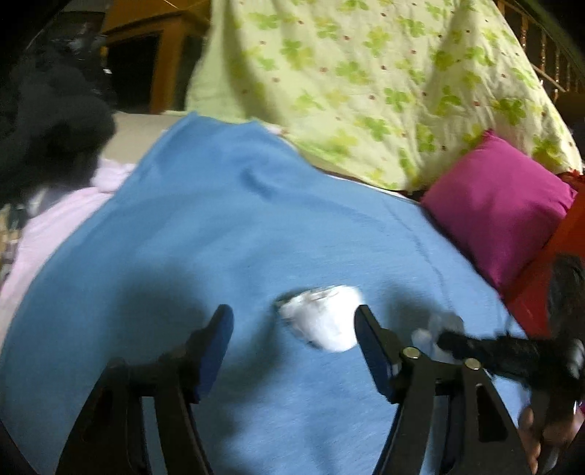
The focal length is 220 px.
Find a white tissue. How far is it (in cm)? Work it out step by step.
Location: (320, 315)
Endpoints: (314, 345), (324, 288)
Span in pixels = sqrt((324 - 314)^2 + (345 - 288)^2) = 58 px
Physical span ≈ 4.6 cm
Depth = focal length * physical span / span in pixels = 220 * 4.6 / 58 = 17.4 cm
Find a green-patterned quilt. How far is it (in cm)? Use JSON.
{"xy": [382, 91], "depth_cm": 61.2}
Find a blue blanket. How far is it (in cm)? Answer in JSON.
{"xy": [222, 215], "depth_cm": 28.9}
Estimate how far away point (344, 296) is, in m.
0.17
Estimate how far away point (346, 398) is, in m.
0.14
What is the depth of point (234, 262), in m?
0.23
